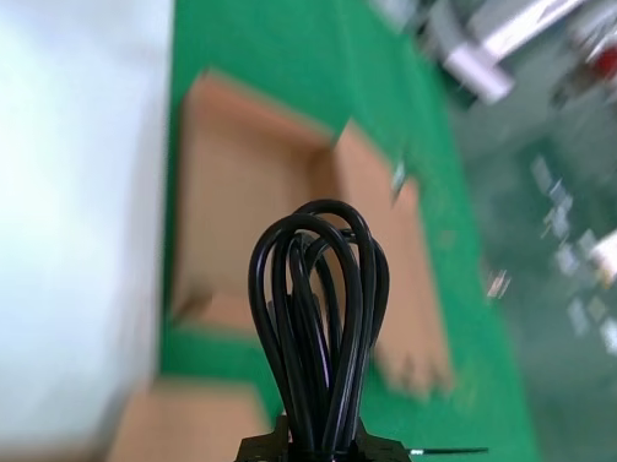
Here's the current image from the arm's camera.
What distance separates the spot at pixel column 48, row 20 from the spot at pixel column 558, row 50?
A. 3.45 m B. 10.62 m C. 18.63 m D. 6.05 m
D. 6.05 m
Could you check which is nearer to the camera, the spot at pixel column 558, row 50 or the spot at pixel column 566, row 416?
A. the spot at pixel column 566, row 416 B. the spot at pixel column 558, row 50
A. the spot at pixel column 566, row 416
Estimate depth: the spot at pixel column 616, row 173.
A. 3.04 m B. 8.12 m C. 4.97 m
C. 4.97 m
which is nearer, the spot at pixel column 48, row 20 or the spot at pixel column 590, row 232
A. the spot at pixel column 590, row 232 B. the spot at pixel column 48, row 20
B. the spot at pixel column 48, row 20
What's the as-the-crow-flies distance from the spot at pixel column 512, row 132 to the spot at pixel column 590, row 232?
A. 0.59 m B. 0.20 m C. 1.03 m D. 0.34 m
C. 1.03 m
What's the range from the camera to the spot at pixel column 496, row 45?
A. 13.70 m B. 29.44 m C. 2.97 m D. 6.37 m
C. 2.97 m
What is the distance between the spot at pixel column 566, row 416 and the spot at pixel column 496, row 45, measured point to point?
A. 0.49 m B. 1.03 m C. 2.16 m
C. 2.16 m
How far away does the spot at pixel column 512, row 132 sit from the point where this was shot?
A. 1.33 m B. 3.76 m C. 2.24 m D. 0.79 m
B. 3.76 m
